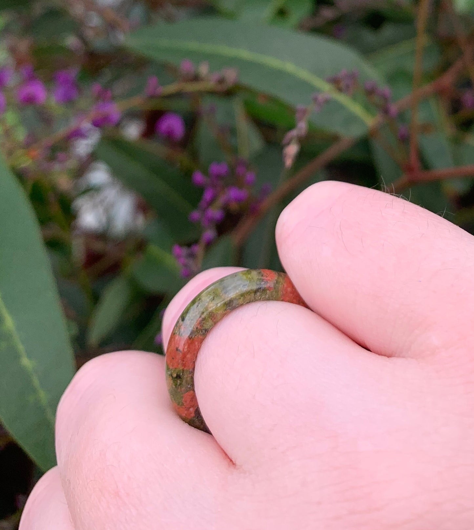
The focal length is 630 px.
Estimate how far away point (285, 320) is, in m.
0.09
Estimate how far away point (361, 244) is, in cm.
8.5
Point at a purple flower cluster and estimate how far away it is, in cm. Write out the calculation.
Position in the image: (216, 205)
Opposite edges: (181, 274), (242, 160)
Apparent size = √((242 − 181)² + (274 − 160)²) = 129 px
Actual size ≈ 2.9 cm
Depth = focal length × actual size ÷ apparent size = 630 × 2.9 ÷ 129 = 14.2 cm
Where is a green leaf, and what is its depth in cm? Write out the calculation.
Position in the image: (265, 62)
Opposite edges: (129, 35), (370, 115)
Apparent size = √((370 − 129)² + (115 − 35)²) = 254 px
Actual size ≈ 5.6 cm
Depth = focal length × actual size ÷ apparent size = 630 × 5.6 ÷ 254 = 13.9 cm
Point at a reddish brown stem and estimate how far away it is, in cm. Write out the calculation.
Position in the image: (340, 149)
Opposite edges: (232, 234), (472, 51)
Apparent size = √((472 − 232)² + (234 − 51)²) = 302 px
Actual size ≈ 7.2 cm
Depth = focal length × actual size ÷ apparent size = 630 × 7.2 ÷ 302 = 15.0 cm
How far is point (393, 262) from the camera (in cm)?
8.3
